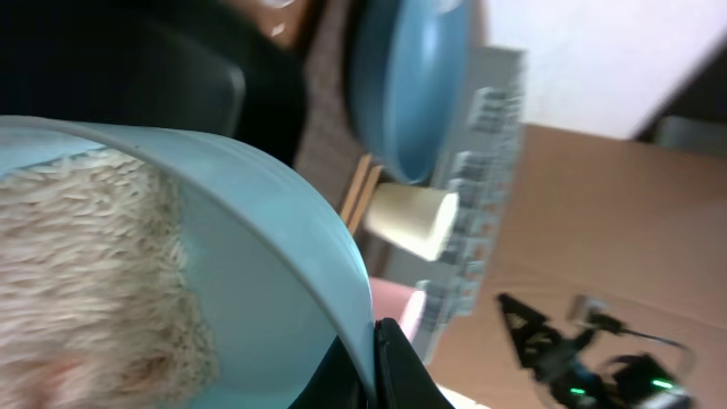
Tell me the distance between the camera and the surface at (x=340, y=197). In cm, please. Relative to the camera, the surface at (x=340, y=197) sits at a depth of 34.9 centimeters.
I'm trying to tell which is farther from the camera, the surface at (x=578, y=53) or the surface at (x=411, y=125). Of the surface at (x=578, y=53) and the surface at (x=411, y=125), the one farther from the camera is the surface at (x=578, y=53).
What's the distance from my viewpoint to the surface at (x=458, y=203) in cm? The surface at (x=458, y=203) sits 51.3 centimeters from the camera.
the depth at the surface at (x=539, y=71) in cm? The estimated depth of the surface at (x=539, y=71) from the camera is 80.5 centimeters.
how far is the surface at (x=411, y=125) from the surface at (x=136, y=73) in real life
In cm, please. distance from the surface at (x=136, y=73) to the surface at (x=411, y=125) is roughly 30.1 centimeters
